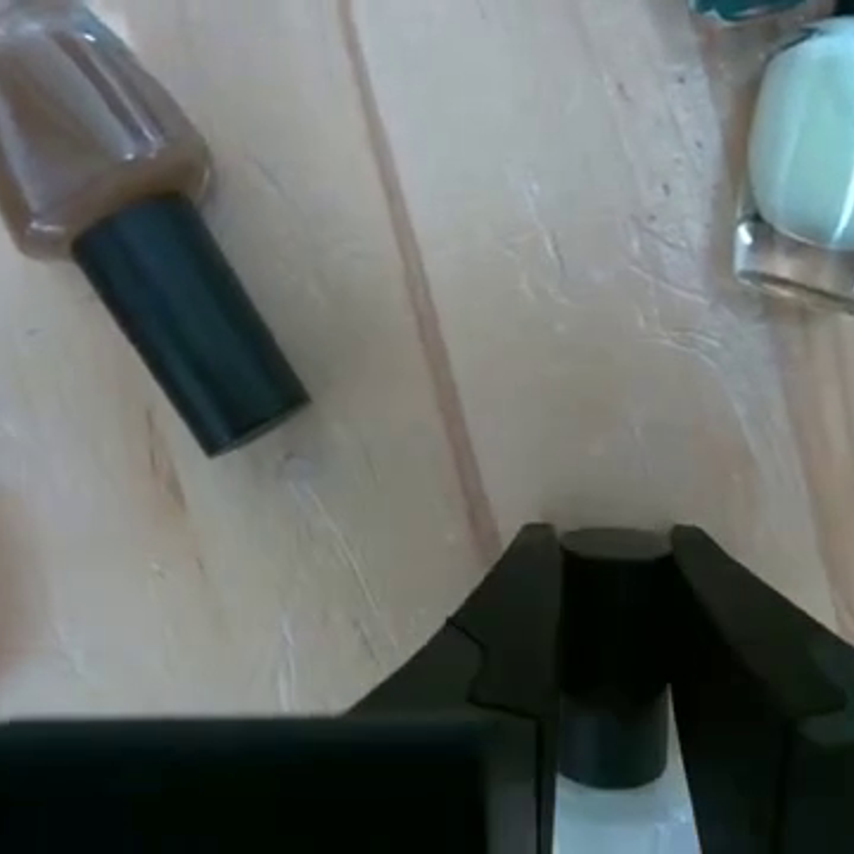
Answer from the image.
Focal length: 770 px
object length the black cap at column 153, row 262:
3.1 centimeters
